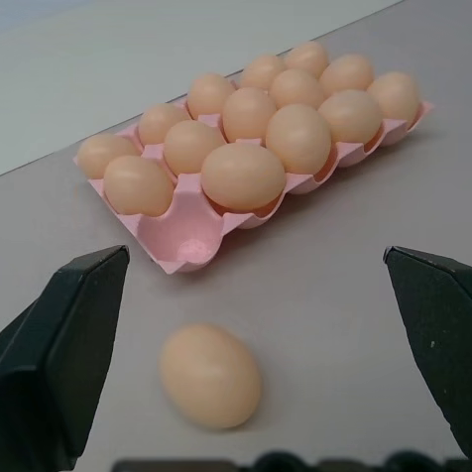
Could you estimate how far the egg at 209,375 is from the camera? Roughly 0.154 m.
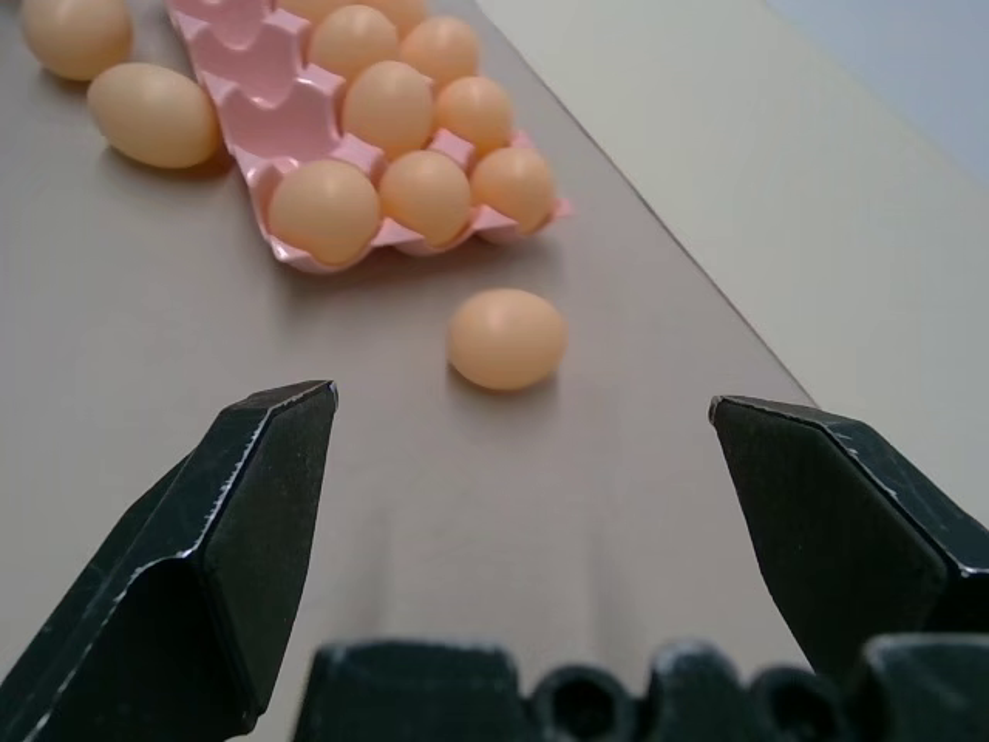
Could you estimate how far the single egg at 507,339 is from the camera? Roughly 0.224 m.
